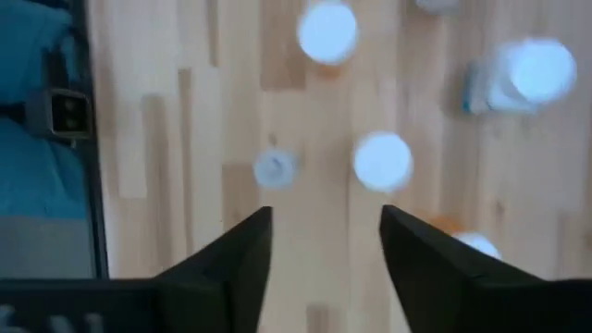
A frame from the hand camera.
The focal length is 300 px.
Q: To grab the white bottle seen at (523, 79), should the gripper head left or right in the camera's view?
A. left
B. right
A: B. right
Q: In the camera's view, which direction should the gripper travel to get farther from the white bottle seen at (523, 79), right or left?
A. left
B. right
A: A. left
